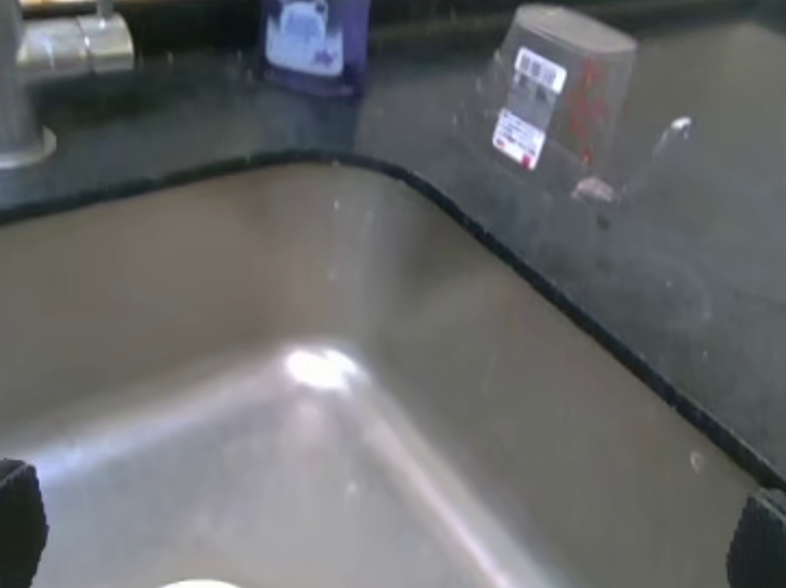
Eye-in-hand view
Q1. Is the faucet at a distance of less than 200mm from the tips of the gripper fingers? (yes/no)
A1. no

